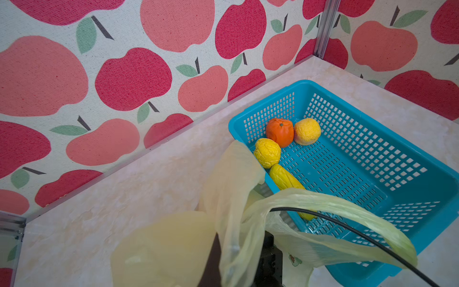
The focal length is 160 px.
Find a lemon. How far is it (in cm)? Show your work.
Location: (267, 152)
Opposite edges: (258, 139), (276, 163)
Apparent size = √((276 − 258)² + (163 − 139)²) = 30 px
True size ≈ 6.9 cm
Depth = focal length × true size / apparent size = 160 × 6.9 / 30 = 36.8 cm
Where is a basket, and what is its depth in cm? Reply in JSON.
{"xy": [348, 174], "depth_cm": 38.2}
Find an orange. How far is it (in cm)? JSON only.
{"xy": [280, 132], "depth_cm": 40.8}
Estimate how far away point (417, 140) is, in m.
0.404
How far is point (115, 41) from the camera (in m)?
0.359
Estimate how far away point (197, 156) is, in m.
0.487
